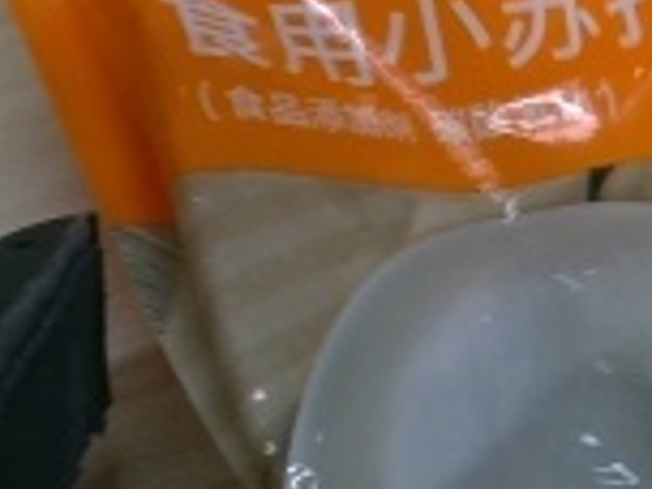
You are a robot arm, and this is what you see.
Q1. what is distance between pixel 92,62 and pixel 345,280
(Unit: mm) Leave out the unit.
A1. 34

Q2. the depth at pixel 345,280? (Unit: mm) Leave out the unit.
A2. 91

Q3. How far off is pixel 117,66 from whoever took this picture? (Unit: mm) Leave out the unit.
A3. 93

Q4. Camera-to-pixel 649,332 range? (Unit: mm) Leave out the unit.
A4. 95

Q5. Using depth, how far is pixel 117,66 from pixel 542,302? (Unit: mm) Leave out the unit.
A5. 49

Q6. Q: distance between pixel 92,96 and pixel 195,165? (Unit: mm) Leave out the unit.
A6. 15

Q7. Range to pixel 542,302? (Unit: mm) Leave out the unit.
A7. 94

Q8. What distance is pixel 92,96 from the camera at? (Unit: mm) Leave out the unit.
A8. 95

